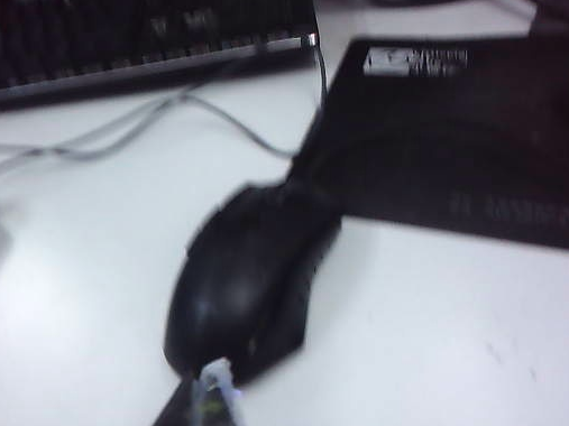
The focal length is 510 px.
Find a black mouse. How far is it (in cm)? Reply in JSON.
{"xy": [238, 307], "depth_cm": 21.4}
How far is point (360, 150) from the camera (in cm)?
32.3
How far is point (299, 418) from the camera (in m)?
0.206
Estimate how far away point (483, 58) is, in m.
0.378
